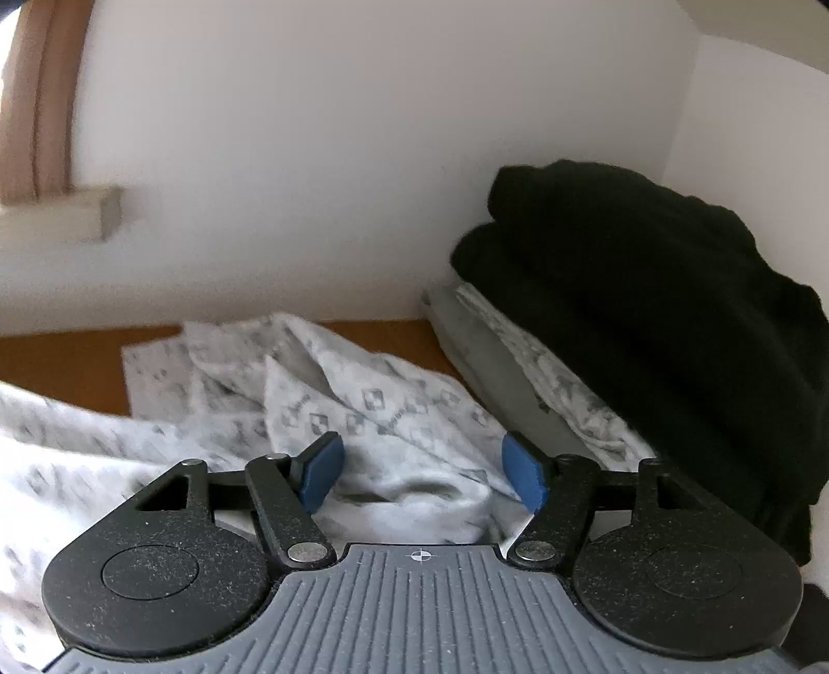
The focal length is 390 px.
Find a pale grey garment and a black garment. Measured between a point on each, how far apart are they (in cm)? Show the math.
Pale grey garment: at (614, 443), depth: about 20.1 cm
Black garment: at (646, 286), depth: about 18.2 cm
Difference in the image plane: about 8.9 cm
Depth difference = 20.1 - 18.2 = 1.9 cm
Straight-line distance = sqrt(difference in the image plane^2 + depth difference^2) = sqrt(8.9^2 + 1.9^2) = 9.1 cm
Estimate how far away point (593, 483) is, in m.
0.083
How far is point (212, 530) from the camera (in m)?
0.059
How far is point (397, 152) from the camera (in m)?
0.256
